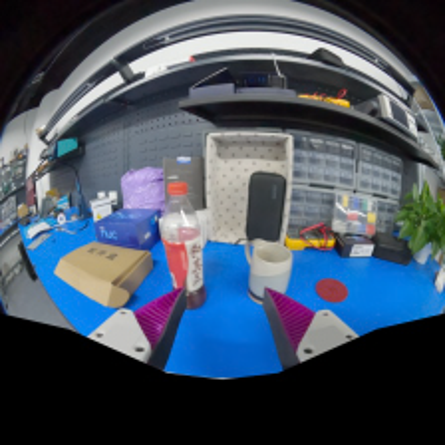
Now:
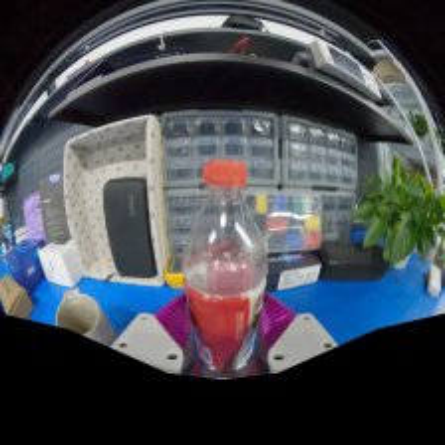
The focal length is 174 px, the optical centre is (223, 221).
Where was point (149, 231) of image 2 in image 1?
[282, 210]
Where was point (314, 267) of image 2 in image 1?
[370, 246]
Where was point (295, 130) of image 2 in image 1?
[366, 153]
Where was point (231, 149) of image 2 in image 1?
[329, 163]
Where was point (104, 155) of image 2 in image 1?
[240, 151]
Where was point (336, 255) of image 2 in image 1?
[383, 241]
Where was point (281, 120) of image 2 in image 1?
[358, 146]
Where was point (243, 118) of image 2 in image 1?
[337, 142]
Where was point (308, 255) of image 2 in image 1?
[367, 238]
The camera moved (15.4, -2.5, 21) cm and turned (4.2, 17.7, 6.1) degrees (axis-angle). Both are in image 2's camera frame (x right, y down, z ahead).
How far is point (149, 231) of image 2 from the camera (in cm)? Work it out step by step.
In image 1: (282, 210)
Lens distortion: too large to triangulate
Depth ~ 31.4 cm
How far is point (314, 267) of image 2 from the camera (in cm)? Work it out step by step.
In image 1: (370, 246)
Lens distortion: too large to triangulate
Depth ~ 31.6 cm
